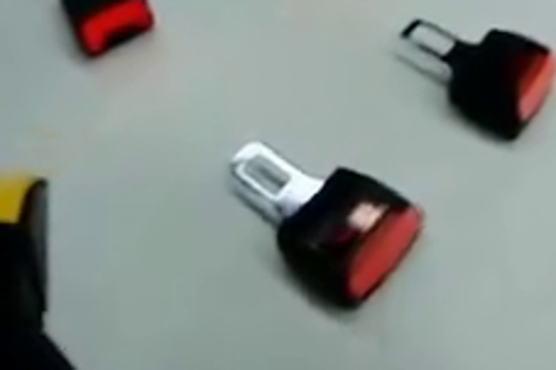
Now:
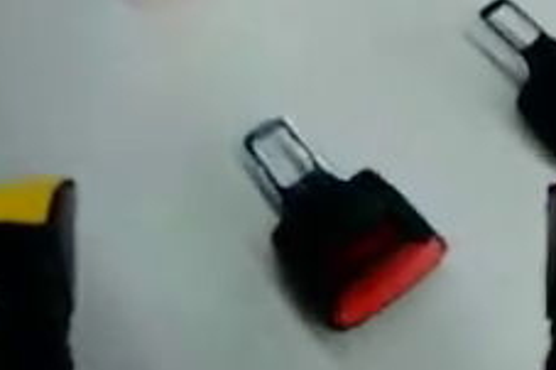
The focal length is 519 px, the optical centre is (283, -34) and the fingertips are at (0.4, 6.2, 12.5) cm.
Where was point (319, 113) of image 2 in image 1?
[285, 132]
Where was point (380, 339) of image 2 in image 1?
[383, 307]
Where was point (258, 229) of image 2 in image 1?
[256, 236]
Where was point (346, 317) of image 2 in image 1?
[354, 293]
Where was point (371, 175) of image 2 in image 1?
[345, 171]
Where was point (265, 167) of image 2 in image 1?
[251, 185]
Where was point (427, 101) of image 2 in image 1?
[372, 110]
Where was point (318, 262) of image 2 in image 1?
[318, 253]
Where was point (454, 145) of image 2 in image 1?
[403, 139]
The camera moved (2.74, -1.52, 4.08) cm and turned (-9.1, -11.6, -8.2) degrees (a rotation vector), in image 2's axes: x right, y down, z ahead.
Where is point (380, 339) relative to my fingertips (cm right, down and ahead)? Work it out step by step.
Match in image 1: (383, 307)
Lens distortion: too large to triangulate
Depth by eye ≈ 15.1 cm
Right of the camera ≈ 3.5 cm
Down from the camera ≈ 13.6 cm
From the fingertips = (right, down, depth) - fingertips = (3.5, 13.6, 15.1) - (0.4, 6.2, 12.5) = (3.1, 7.4, 2.6) cm
Would closing now pinch that exact spot? no
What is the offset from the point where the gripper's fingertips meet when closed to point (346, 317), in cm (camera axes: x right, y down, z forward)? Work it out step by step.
Match in image 1: (354, 293)
Lens distortion: too large to triangulate
Depth by eye ≈ 14.1 cm
Right of the camera ≈ 2.1 cm
Down from the camera ≈ 11.5 cm
From the fingertips = (right, down, depth) - fingertips = (2.1, 11.5, 14.1) - (0.4, 6.2, 12.5) = (1.7, 5.3, 1.6) cm
Would closing now pinch that exact spot? no
